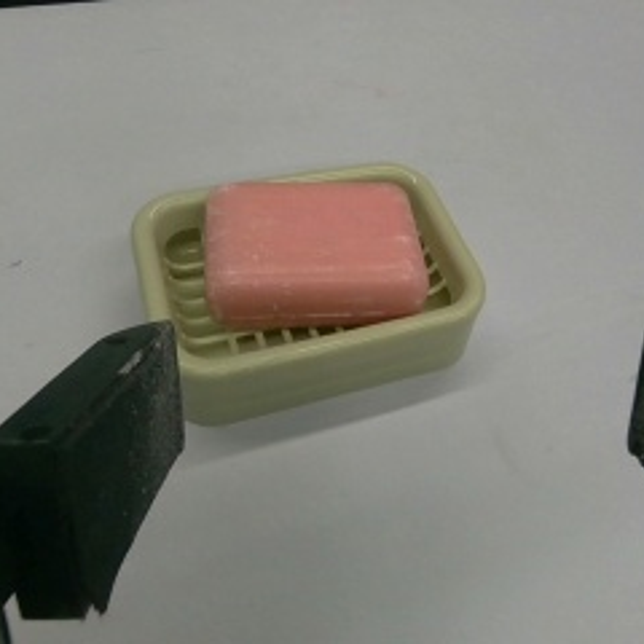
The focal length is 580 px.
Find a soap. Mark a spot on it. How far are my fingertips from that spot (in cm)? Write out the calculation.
Where the fingertips would meet: pixel (398, 361), depth ≈ 11.4 cm
Soap: pixel (309, 250), depth ≈ 20.1 cm
Ahead = object depth − fingertip depth = 20.1 − 11.4 = 8.7 cm
Right of the fingertips ≈ -2.3 cm
Down from the fingertips ≈ -3.2 cm
Distance = √(ahead² + right² + down²) = √(8.7² + (-2.3)² + (-3.2)²) = 9.6 cm
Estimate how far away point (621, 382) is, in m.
0.241
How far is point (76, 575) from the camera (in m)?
0.066
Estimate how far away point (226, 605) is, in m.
0.177
